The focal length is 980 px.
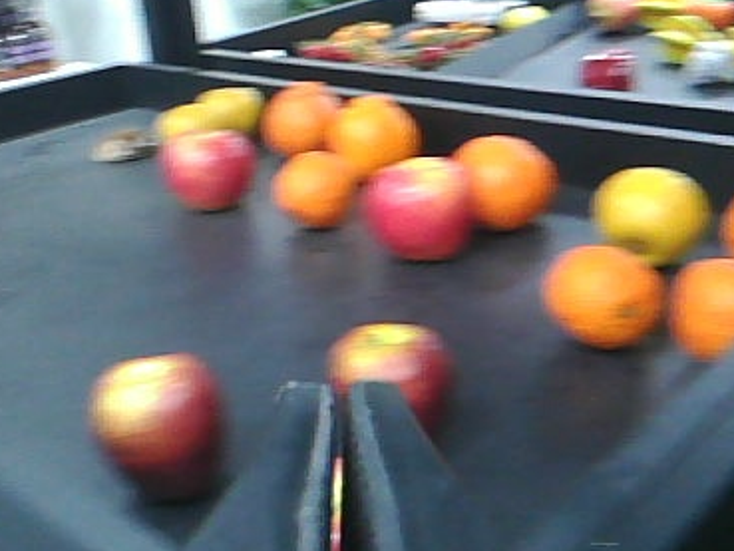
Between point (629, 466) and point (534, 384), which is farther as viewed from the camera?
point (534, 384)

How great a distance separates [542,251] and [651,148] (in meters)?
0.179

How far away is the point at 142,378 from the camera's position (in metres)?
0.561

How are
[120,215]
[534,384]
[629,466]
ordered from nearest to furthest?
1. [629,466]
2. [534,384]
3. [120,215]

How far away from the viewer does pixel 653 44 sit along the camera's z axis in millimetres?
1630

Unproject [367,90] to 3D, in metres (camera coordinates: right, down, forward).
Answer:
(-0.001, -0.255, 1.343)

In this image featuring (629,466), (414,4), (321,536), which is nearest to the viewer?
(321,536)

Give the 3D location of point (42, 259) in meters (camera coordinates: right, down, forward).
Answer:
(-0.319, -0.015, 0.962)

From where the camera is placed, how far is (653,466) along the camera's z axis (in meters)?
0.477

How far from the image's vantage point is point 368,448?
0.330 ft

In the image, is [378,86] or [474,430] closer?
[474,430]

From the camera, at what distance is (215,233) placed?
0.996 metres

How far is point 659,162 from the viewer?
0.969 m

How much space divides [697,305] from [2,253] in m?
0.668

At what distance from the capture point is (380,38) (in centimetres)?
184.5

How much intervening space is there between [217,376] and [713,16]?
3.854 ft

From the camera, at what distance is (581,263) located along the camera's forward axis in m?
0.704

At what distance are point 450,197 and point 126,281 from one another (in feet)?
1.004

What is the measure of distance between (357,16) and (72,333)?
124.0 cm

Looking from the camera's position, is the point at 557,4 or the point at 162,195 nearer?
the point at 162,195

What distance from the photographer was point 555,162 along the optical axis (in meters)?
1.051

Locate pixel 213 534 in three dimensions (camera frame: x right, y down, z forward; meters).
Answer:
(-0.013, 0.022, 0.085)

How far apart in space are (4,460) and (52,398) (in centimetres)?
20.2
